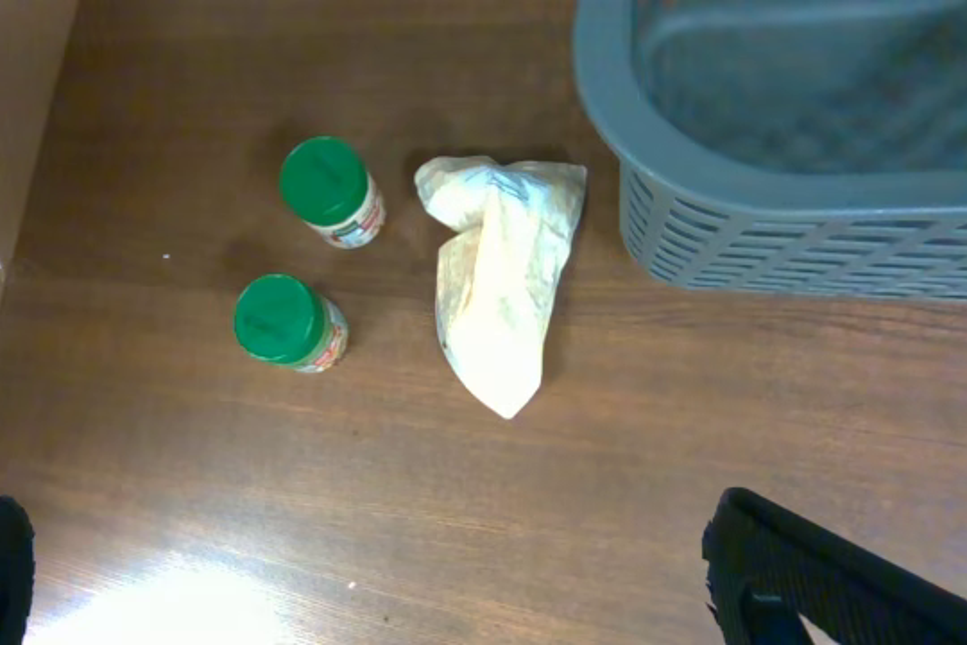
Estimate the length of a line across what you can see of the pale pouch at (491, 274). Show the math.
Real span ≈ 17.8 cm
Edges: (481, 399), (501, 167)
Apparent span = √((501 - 481)² + (399 - 167)²) = 233 px
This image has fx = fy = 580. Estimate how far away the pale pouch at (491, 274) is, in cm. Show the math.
Distance from the camera = focal length × real span / apparent span = 580 × 17.8 / 233 = 44.3 cm
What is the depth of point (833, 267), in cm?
30.3
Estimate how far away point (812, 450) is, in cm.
40.5
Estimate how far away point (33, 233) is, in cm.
61.4
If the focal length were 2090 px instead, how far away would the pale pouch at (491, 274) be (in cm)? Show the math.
Distance from the camera = focal length × real span / apparent span = 2090 × 17.8 / 233 = 159.7 cm
